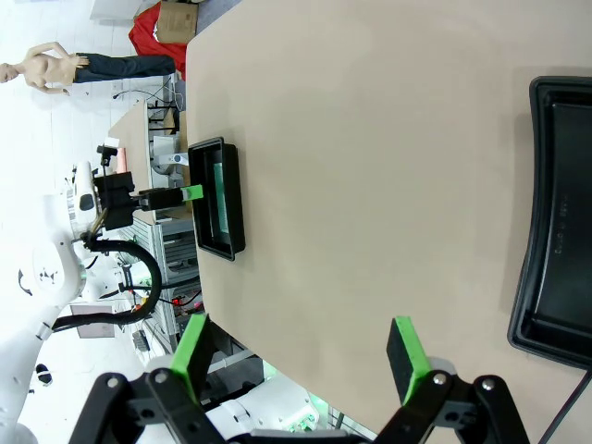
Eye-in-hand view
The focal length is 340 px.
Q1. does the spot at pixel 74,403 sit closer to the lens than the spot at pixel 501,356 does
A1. no

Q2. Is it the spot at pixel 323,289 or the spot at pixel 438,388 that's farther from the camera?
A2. the spot at pixel 323,289

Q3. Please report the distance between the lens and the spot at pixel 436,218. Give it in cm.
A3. around 26.9 cm

